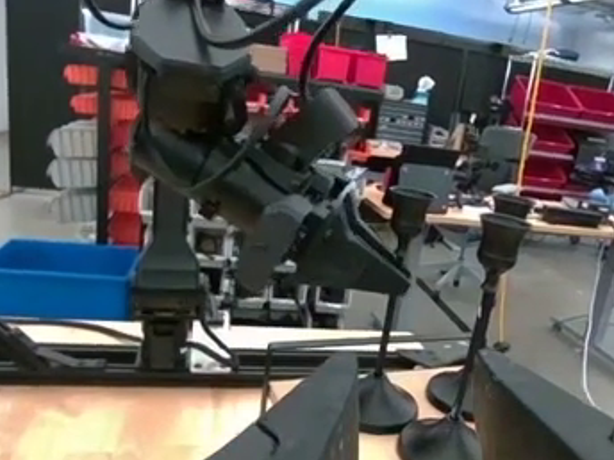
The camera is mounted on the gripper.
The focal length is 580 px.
What do the fingertips have to move, sideways, up/down and forward/back, to reach the black candlestick at (x=438, y=443)? I need it in millimeters. Answer in a sentence. Answer: Measured from the fingertips in the gripper frame, the black candlestick at (x=438, y=443) lies 44 millimetres to the right, 185 millimetres down and 224 millimetres forward.
